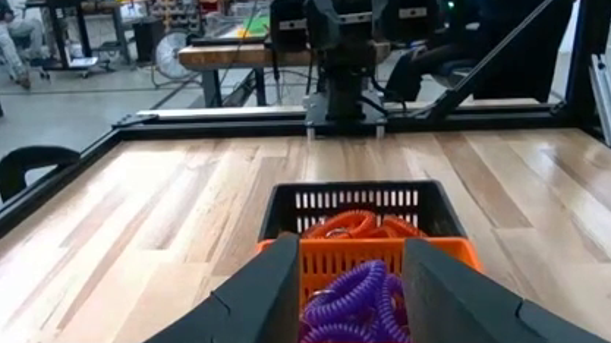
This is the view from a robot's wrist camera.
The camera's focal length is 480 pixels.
Query: What is the depth value of pixel (597, 75)?
A) 700 millimetres
B) 1442 millimetres
C) 340 millimetres
Result: A
Query: Looking at this photo, what's the depth of pixel (63, 289)?
A) 708 millimetres
B) 409 millimetres
C) 1225 millimetres
Result: B
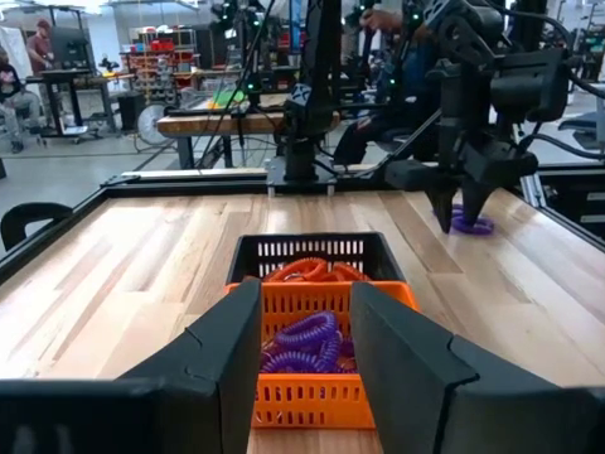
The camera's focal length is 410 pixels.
Query: What is the depth value of pixel (131, 98)?
A) 6465 millimetres
B) 3918 millimetres
Result: B
Query: Looking at this photo, what's the depth of pixel (160, 182)?
A) 426 millimetres
B) 1706 millimetres
C) 3415 millimetres
D) 852 millimetres
Result: D
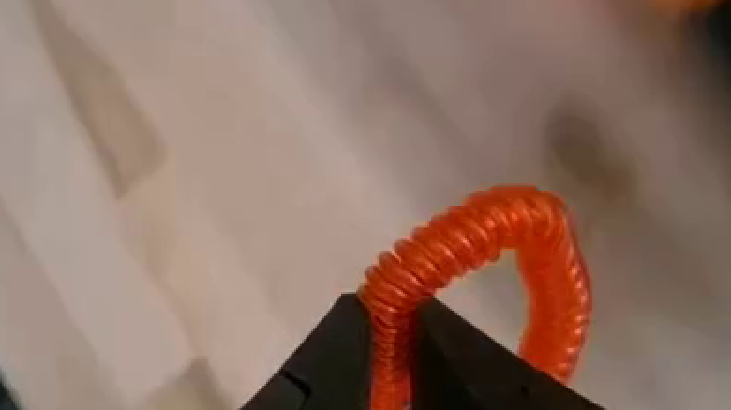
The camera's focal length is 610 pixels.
Query: What is the depth value of pixel (338, 77)?
A) 211 millimetres
B) 146 millimetres
C) 306 millimetres
Result: A
Query: Looking at this photo, what's the depth of pixel (503, 79)?
A) 196 millimetres
B) 384 millimetres
Result: A
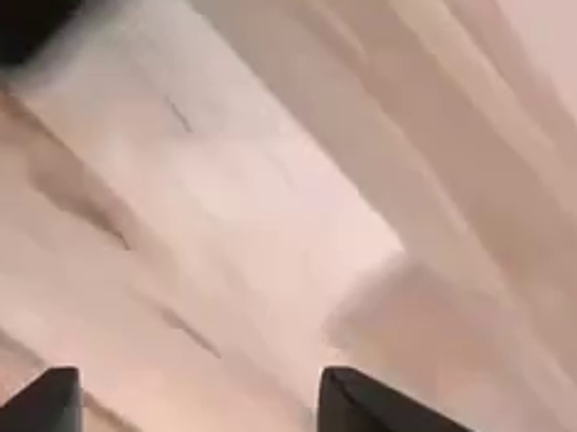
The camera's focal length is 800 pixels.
Query: What is the depth value of pixel (96, 28)?
A) 184 millimetres
B) 863 millimetres
C) 1868 millimetres
D) 399 millimetres
Result: A
Query: Looking at this photo, what's the depth of pixel (1, 308)?
A) 126 millimetres
B) 199 millimetres
Result: B
